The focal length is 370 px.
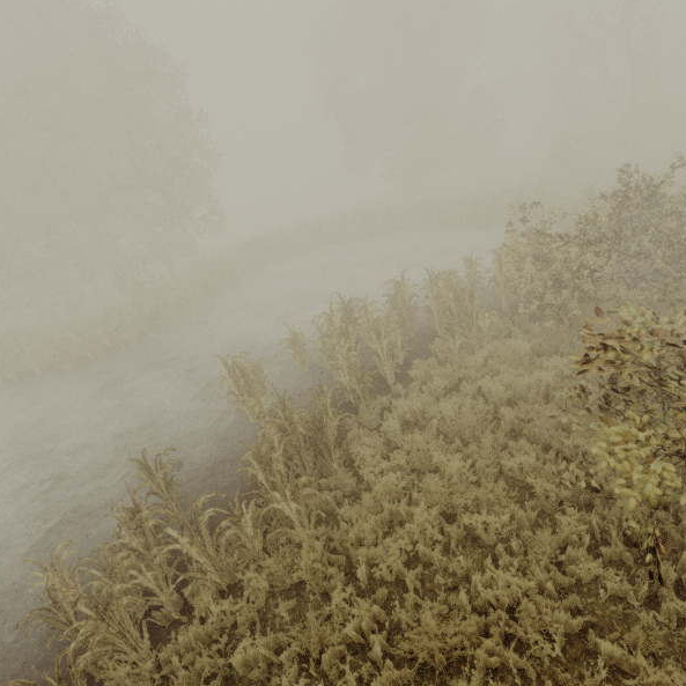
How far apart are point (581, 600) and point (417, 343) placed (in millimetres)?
7409

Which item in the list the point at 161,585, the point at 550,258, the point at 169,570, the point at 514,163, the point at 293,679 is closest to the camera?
the point at 293,679

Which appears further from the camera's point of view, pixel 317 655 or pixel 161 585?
pixel 161 585

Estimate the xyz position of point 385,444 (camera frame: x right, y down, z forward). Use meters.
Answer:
(0.89, 2.10, 7.72)

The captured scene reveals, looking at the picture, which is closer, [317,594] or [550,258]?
[317,594]

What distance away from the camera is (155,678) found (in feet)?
15.4

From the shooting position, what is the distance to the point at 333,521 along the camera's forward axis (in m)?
6.42

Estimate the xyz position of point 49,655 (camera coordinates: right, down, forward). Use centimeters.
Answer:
(-435, 462, 565)

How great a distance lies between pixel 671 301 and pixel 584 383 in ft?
21.1

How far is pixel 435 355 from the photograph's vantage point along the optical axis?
406 inches

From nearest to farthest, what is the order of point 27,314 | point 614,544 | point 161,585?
point 614,544, point 161,585, point 27,314

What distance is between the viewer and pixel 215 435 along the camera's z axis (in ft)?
31.5

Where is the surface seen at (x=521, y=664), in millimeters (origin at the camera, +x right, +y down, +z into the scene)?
(1955, 3521, 4124)

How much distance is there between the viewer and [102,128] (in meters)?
18.5

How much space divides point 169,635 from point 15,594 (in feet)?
12.0

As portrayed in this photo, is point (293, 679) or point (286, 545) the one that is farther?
point (286, 545)

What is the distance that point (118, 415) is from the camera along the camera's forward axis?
38.9 ft

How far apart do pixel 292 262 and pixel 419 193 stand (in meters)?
14.2

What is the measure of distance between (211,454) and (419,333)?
6902mm

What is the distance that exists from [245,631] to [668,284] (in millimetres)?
10988

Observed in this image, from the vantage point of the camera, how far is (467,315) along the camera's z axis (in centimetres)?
992
